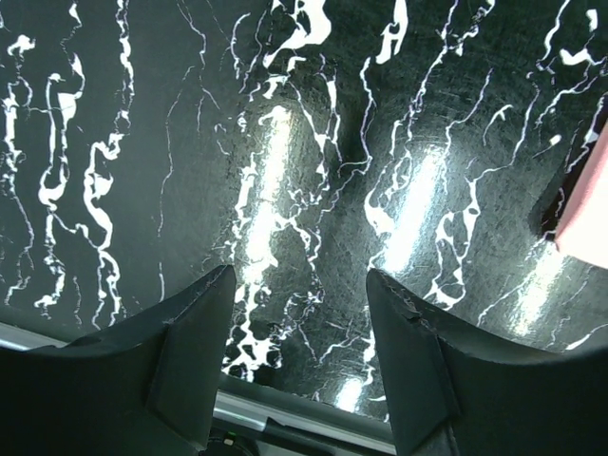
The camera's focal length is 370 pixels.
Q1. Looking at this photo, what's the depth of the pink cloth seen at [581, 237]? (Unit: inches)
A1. 9.2in

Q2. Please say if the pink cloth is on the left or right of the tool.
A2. right

